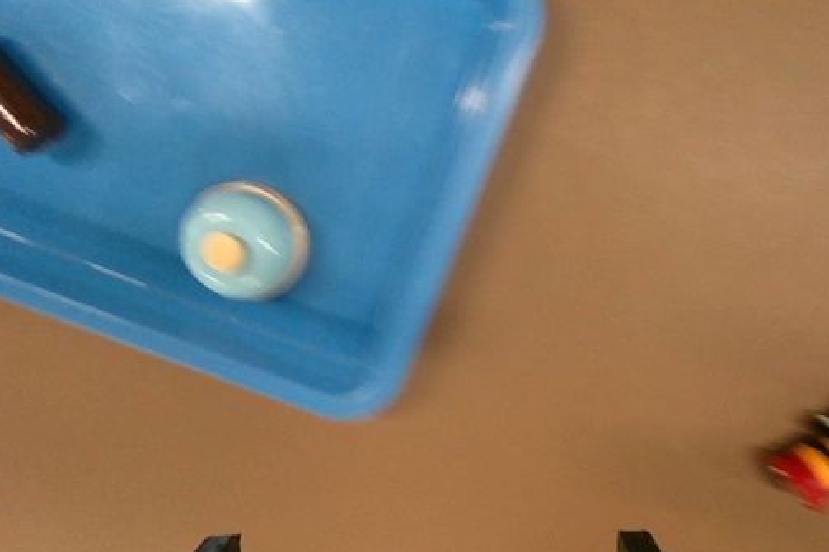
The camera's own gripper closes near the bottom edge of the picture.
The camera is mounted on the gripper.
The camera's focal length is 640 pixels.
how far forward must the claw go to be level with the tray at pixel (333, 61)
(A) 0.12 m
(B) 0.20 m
B

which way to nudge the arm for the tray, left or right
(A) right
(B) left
B

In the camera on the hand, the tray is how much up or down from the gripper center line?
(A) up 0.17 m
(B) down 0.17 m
A

